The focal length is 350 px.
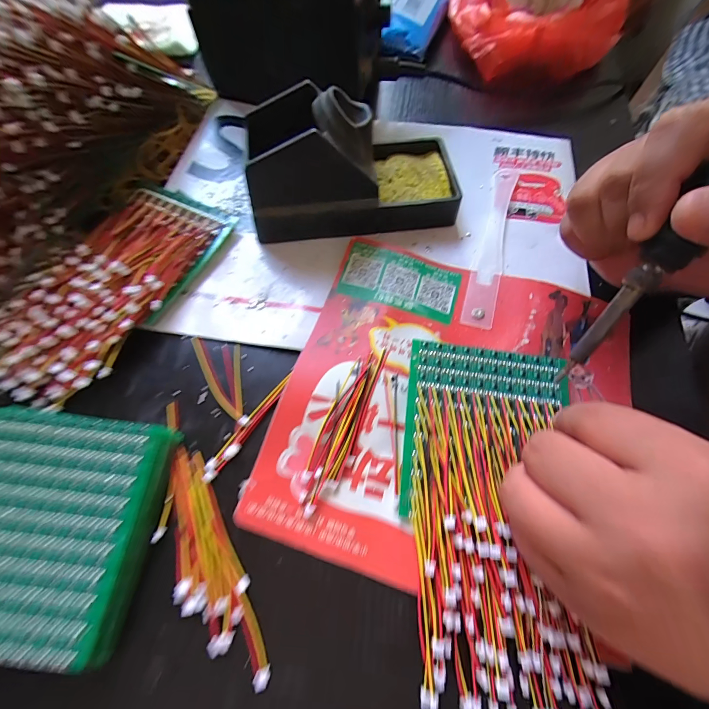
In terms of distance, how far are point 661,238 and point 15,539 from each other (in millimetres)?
322

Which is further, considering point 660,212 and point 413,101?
point 413,101

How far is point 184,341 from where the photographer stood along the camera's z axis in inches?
8.84

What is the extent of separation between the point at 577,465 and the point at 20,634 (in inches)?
9.47

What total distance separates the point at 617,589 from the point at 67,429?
25.0cm

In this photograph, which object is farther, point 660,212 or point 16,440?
point 16,440

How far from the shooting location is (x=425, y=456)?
0.618ft

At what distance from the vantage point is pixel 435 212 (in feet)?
0.840

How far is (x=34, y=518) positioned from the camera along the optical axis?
165 mm

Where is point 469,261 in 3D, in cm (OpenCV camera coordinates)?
(8.5, -6.8, 25.3)

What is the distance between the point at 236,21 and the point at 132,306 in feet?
0.833

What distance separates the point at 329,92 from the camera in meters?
0.205

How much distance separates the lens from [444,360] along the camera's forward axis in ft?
0.688

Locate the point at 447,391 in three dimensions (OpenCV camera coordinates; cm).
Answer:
(5.5, 2.2, 20.4)

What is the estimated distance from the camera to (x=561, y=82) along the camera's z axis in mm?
341

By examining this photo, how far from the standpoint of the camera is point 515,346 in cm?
22.1

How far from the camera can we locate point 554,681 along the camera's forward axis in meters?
0.151

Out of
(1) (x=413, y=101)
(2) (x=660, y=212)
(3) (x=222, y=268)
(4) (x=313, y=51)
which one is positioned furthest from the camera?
(1) (x=413, y=101)

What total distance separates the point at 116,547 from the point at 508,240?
11.92 inches

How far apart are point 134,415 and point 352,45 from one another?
0.331m

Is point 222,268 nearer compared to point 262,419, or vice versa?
point 262,419

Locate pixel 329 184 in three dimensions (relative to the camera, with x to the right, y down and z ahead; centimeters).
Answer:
(-1.7, -11.3, 23.0)

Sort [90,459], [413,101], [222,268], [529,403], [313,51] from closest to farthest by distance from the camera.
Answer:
1. [90,459]
2. [529,403]
3. [222,268]
4. [313,51]
5. [413,101]
